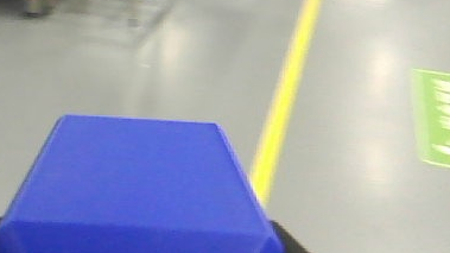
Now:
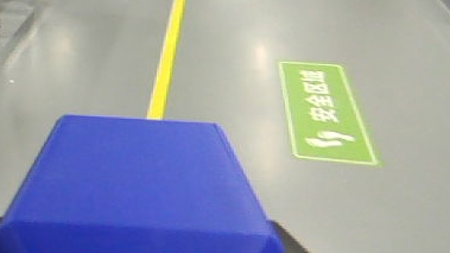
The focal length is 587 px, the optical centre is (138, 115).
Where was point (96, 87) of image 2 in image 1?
[224, 78]
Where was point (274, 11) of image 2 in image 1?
[412, 20]
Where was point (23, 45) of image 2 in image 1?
[156, 35]
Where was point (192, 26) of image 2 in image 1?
[324, 29]
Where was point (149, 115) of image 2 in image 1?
[273, 108]
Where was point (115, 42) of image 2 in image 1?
[244, 38]
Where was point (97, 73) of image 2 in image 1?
[225, 65]
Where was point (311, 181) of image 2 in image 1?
[438, 188]
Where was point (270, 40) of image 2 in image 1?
[405, 49]
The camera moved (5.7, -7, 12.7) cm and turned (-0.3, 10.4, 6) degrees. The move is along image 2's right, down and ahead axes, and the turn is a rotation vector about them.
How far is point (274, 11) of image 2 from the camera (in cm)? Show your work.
Same point in image 1: (412, 20)
Lens distortion: small
Without the rotation = (412, 20) rotated by (0.3, -10.4, -6) degrees = (281, 2)
Shift in y = 2 - 11 = -9 px, too small to triangulate
Depth ≈ 309.6 cm
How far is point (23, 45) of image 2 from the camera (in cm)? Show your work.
Same point in image 1: (156, 35)
Lens distortion: small
Without the rotation = (156, 35) rotated by (0.3, -10.4, -6) degrees = (40, 35)
Shift in x = 40 - 23 = 17 px
Pixels from centre = 40 - 138 = -98 px
Depth = (focal length * move right - pixels from centre * move ahead) / shift = (587 * 5.7 - (-98) * 12.7) / 17 = (3345.9 - (-1244.6)) / 17 = 4590.5 / 17 = 270.0 cm
